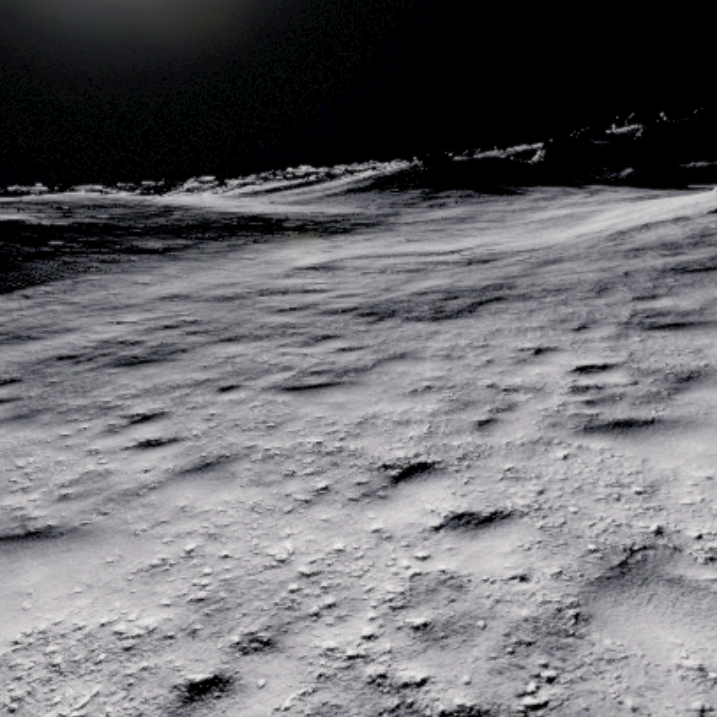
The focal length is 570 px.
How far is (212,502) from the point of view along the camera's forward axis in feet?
17.4

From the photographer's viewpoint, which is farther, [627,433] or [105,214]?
[105,214]

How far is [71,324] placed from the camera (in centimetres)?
1392

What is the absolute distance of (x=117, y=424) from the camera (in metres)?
7.63

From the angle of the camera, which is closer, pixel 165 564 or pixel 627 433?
pixel 165 564

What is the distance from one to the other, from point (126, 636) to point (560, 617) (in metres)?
2.73

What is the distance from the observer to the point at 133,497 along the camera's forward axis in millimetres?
5562

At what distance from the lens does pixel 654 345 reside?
8.30 metres

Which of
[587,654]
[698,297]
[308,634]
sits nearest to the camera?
[587,654]

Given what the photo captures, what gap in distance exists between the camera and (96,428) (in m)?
7.59

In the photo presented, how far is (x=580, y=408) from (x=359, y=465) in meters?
2.67

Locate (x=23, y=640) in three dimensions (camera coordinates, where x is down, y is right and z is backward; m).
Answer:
(1.86, -2.22, -3.72)

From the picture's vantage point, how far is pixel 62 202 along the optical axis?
3204 centimetres

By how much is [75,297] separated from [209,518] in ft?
46.2

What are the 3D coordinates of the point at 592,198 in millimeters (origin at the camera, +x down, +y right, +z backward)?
(-8782, 12830, -31157)

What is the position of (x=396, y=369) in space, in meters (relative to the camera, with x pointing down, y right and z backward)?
(0.18, 0.57, -8.60)

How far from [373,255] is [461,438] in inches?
588

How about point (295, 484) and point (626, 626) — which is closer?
point (626, 626)

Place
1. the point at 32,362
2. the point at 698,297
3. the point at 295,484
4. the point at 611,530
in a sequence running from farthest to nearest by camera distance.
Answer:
the point at 32,362 → the point at 698,297 → the point at 295,484 → the point at 611,530

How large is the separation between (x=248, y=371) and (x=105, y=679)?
6286 mm

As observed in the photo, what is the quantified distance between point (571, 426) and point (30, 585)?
5.18 metres

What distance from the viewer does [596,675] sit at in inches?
116

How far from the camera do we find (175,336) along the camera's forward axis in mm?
12167
